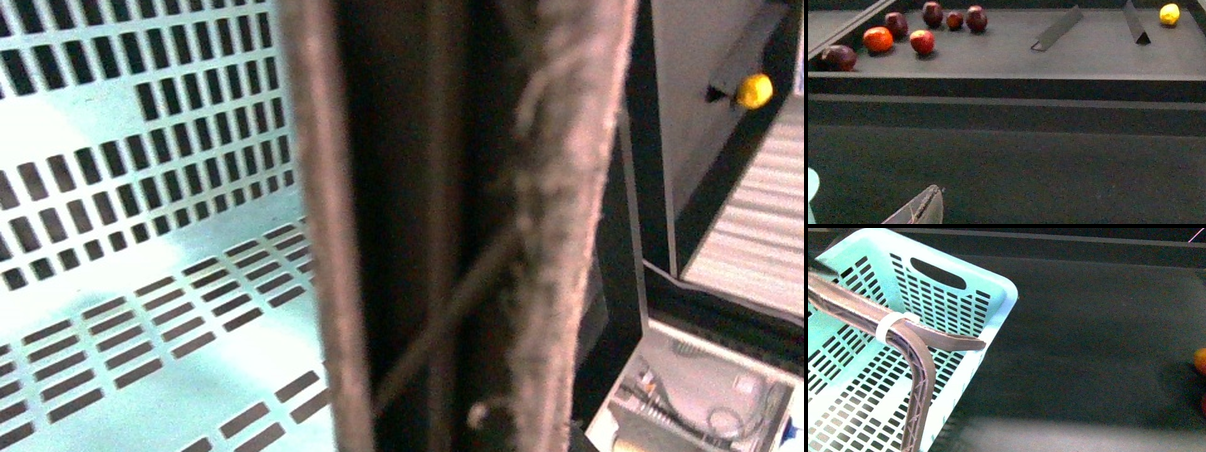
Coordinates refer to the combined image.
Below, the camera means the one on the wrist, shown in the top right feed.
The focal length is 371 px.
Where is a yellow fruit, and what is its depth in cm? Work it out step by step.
Position in the image: (1169, 15)
Opposite edges: (1169, 3), (1169, 27)
Size in pixels = 27 - 3 = 24 px
Real size ~ 8.2 cm
Depth = focal length * real size / size in pixels = 371 * 8.2 / 24 = 126.8 cm
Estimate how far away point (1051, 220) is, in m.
0.61
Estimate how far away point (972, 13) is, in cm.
129.2
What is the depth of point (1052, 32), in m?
1.27
